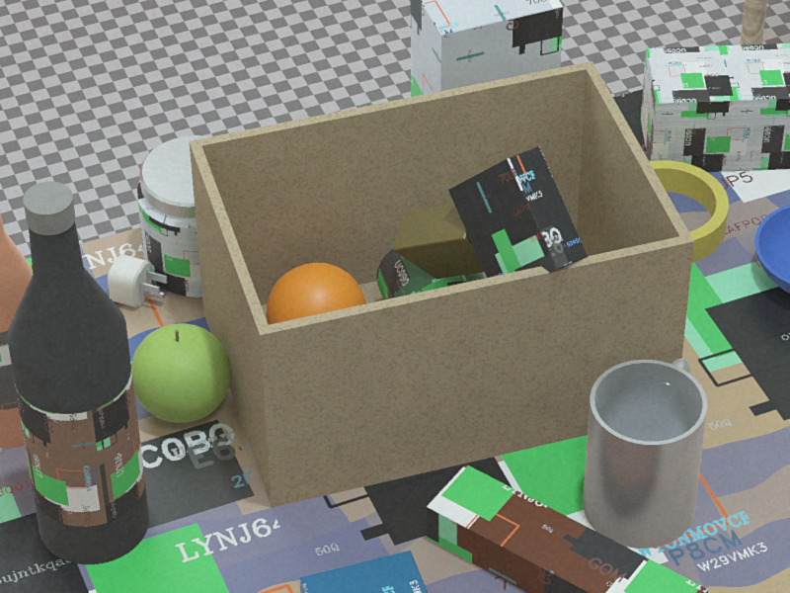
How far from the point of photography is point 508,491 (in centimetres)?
167.8

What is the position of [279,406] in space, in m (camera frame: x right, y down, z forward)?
(-0.077, 0.073, 1.648)

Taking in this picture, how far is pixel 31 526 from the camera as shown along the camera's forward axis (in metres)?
1.706

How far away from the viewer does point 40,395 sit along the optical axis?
1569 mm

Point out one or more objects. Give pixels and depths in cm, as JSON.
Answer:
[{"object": "charger", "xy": [132, 281], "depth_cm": 183.5}, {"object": "mug", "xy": [643, 473], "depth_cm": 163.4}]

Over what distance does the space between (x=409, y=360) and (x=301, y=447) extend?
0.323 feet

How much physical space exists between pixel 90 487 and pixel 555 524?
31.0 centimetres

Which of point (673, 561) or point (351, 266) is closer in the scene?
point (673, 561)

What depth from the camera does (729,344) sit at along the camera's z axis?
1825 mm

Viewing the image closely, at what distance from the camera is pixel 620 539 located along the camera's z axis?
1685mm

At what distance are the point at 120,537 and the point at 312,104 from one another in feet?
6.093

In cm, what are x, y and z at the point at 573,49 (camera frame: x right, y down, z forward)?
(25.6, -35.4, 355.9)

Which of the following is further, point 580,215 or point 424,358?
point 580,215

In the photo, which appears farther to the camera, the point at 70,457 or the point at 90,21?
the point at 90,21

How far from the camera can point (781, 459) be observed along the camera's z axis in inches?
68.67

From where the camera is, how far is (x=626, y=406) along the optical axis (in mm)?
1695

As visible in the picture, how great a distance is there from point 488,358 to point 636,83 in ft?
6.169

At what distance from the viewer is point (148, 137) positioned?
11.246ft
